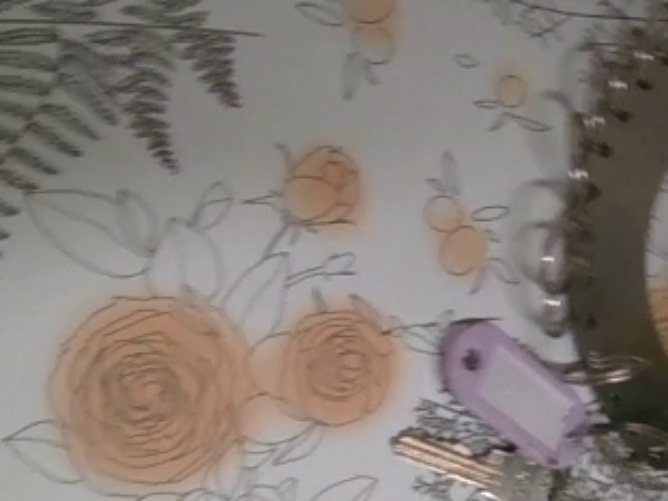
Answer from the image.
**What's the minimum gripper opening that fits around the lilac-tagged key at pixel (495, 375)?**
2.1 centimeters

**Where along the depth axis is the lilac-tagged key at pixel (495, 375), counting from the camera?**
20.9 centimeters

